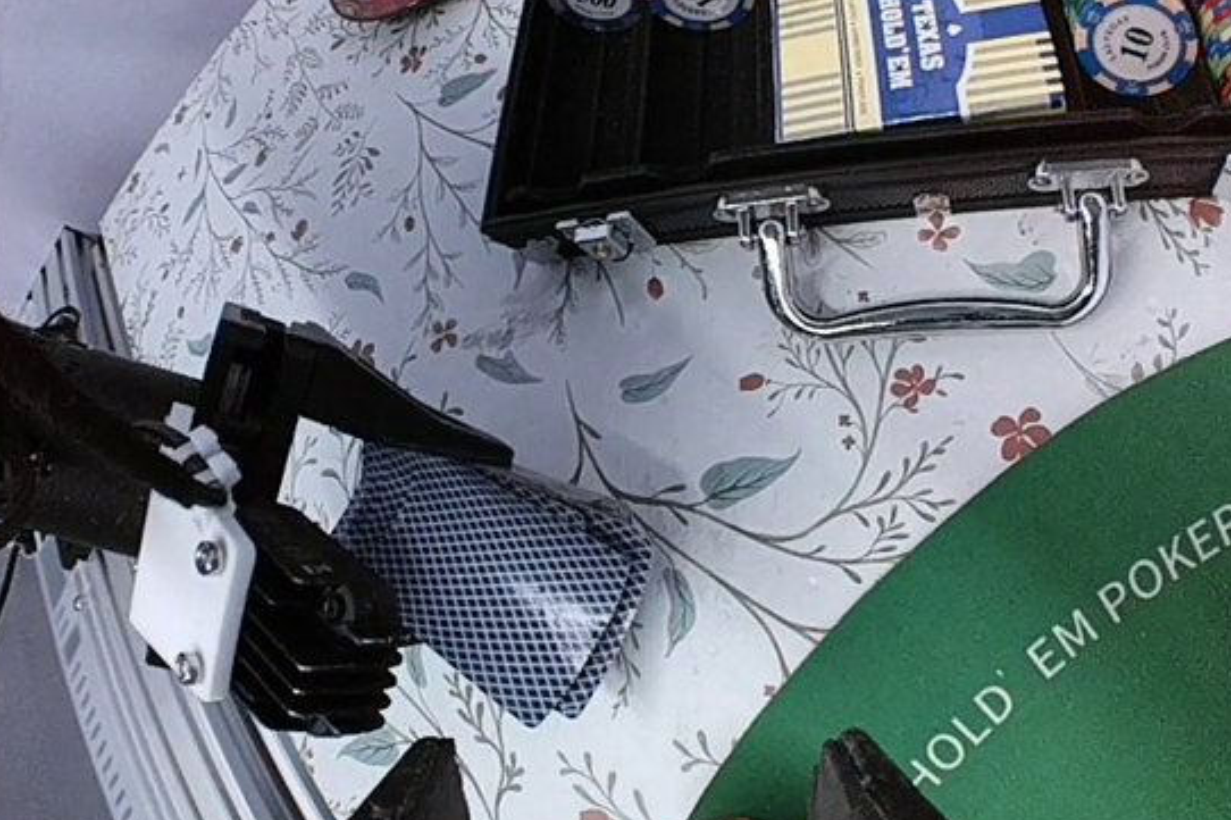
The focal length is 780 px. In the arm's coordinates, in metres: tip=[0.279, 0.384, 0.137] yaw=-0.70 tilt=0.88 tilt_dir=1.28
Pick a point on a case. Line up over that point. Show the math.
Case: pixel (637, 135)
Where the gripper would land: (830, 694)
Offset right in the picture ≈ -0.043 m
Offset up in the picture ≈ 0.182 m
Picture right, in the arm's axes = (cos(yaw), sin(yaw)) = (cos(-0.70), sin(-0.70)) = (0.765, -0.644)
Picture up, in the arm's axes = (-sin(yaw), cos(yaw)) = (0.644, 0.765)
Move = offset right × picture right + offset up × picture up = -0.043 × (0.765, -0.644) + 0.182 × (0.644, 0.765) = (0.084, 0.167) m
New position = tip + move = (0.279, 0.384) + (0.084, 0.167) = (0.363, 0.551) m
Length of the move = √(0.084² + 0.167²) = 0.187 m
Already lined up (within 0.02 m)? 0.187 ≥ 0.02, so no
